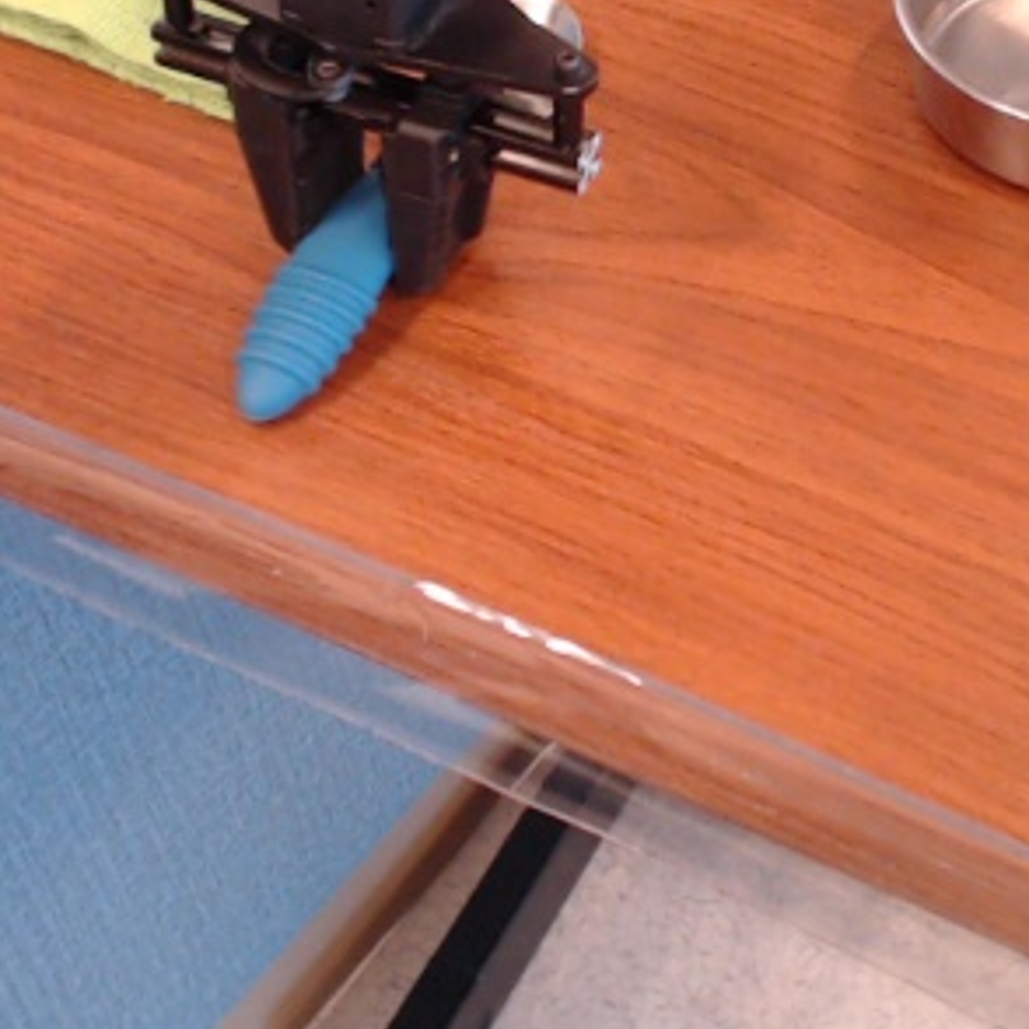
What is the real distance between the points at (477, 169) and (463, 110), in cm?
1.8
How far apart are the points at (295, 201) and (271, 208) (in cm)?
0.7
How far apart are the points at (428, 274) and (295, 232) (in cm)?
3.3
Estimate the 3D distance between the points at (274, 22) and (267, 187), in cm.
4.3
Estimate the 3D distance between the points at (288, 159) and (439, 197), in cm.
3.7
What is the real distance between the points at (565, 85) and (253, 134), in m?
0.075
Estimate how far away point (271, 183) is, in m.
0.457
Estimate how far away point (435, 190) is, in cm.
43.9
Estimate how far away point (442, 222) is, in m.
0.445
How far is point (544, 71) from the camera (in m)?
0.423
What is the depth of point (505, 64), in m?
0.424
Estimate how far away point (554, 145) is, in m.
0.434
